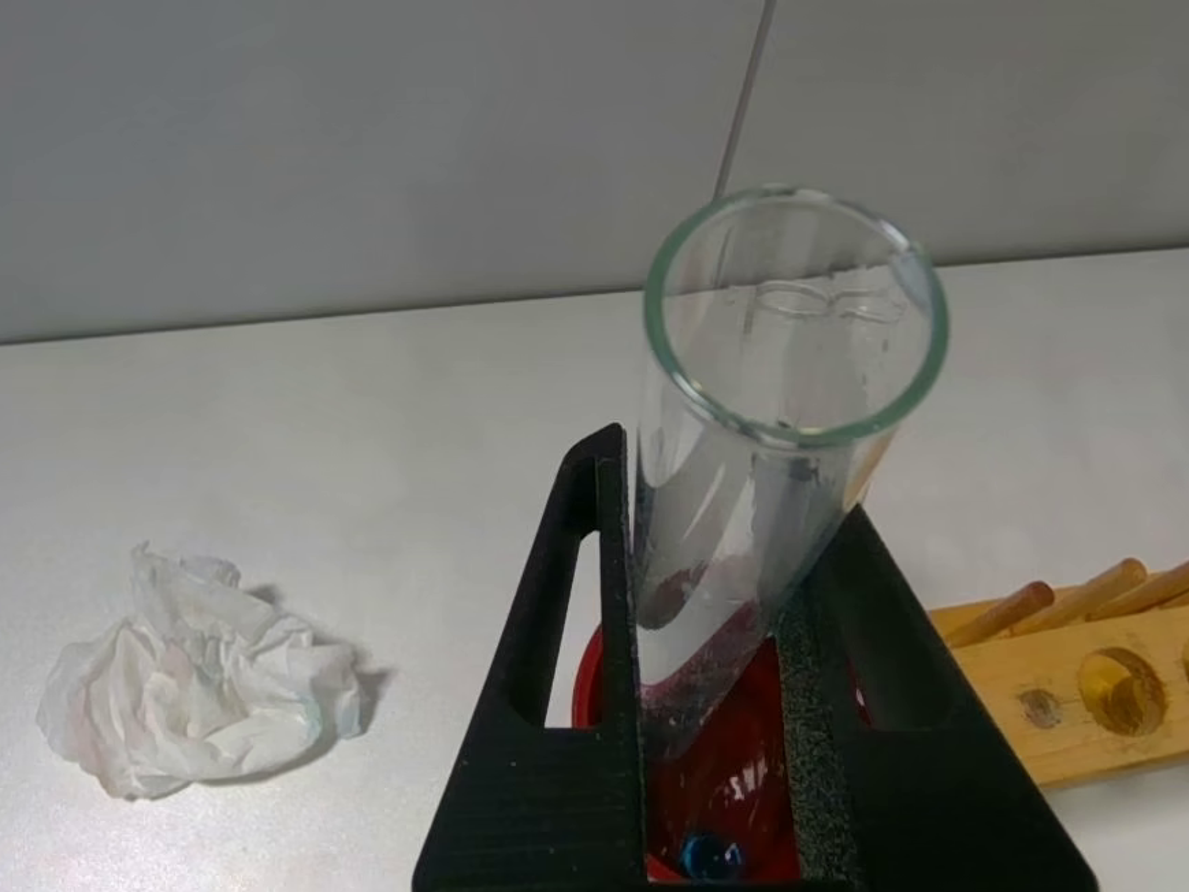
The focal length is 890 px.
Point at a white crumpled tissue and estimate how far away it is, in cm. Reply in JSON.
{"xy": [193, 675], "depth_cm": 26.3}
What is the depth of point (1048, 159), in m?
0.348
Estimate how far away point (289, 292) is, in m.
0.337
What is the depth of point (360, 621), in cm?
29.8
